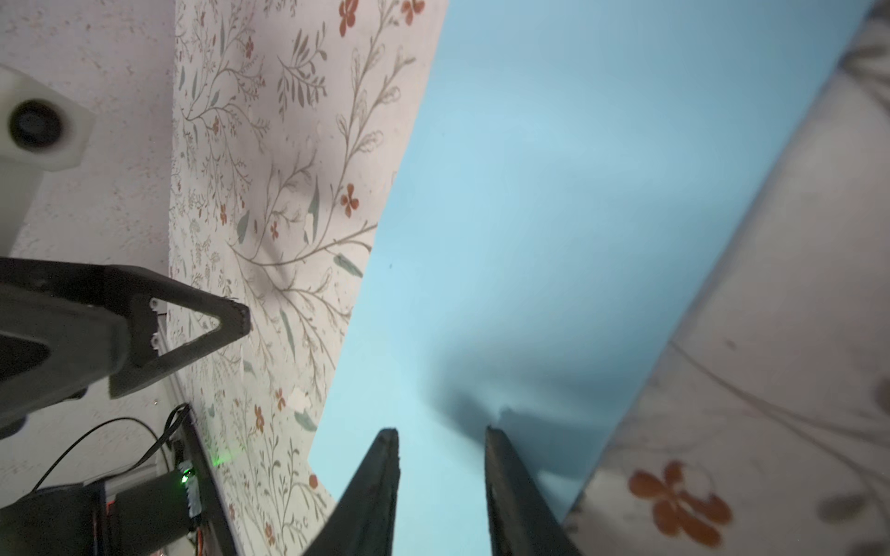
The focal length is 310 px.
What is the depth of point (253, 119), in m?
0.220
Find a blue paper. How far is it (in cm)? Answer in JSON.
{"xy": [610, 118], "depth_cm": 7.3}
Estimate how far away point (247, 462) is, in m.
0.252
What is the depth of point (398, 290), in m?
0.124
